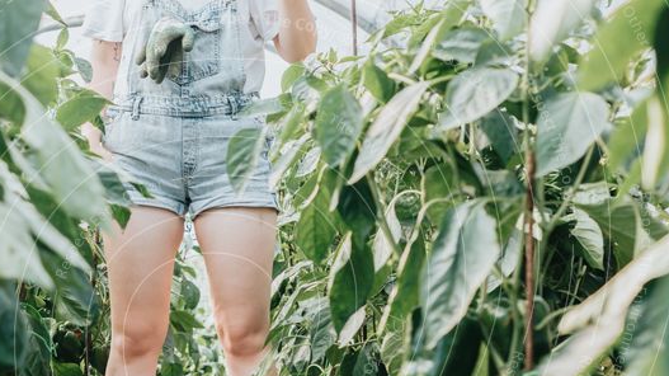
Q1. Say which is more distant from the camera: the spot at pixel (x=92, y=347) or the green gardening glove near (x=165, y=50).
[A] the spot at pixel (x=92, y=347)
[B] the green gardening glove near (x=165, y=50)
A1. [A]

Q2. Could you tell me how far apart the spot at pixel (x=92, y=347) and the spot at pixel (x=126, y=334) really are?
[A] 0.9 feet
[B] 1.7 feet
[C] 0.4 feet
A2. [B]

Q3. The spot at pixel (x=263, y=358) — depth?
[A] 9.7 feet
[B] 4.4 feet
[C] 21.3 feet
A3. [A]

Q4. what depth is the spot at pixel (x=151, y=313) at
[A] 9.4 feet
[B] 6.0 feet
A4. [A]

Q5. Camera distance of the spot at pixel (x=126, y=334)?
[A] 15.6 feet
[B] 9.4 feet
A5. [B]

